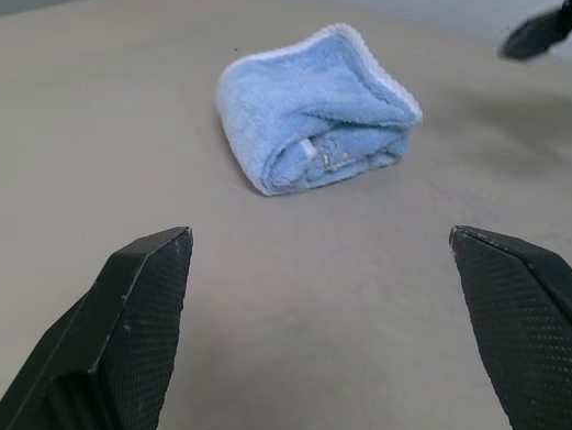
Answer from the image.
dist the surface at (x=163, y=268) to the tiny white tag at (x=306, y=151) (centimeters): 18.9
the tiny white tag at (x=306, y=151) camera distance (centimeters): 26.4
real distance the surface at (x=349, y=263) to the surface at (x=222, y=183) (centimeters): 10.2
